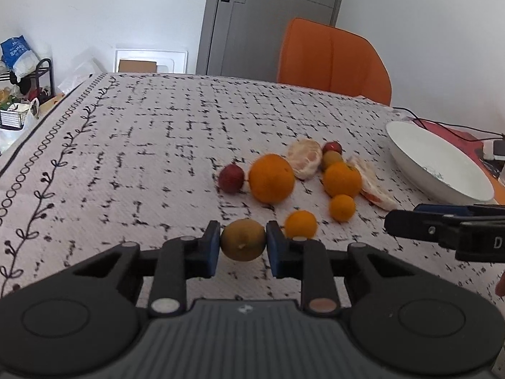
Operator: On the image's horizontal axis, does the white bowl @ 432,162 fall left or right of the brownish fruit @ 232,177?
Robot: right
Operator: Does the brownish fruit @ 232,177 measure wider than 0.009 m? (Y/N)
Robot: Y.
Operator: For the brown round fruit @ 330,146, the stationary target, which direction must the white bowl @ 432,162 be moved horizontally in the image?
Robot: left
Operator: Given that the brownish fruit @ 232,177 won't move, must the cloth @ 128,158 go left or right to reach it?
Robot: right
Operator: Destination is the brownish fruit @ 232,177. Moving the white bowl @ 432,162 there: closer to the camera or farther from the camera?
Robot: closer
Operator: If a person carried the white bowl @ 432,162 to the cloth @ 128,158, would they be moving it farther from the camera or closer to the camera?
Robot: closer
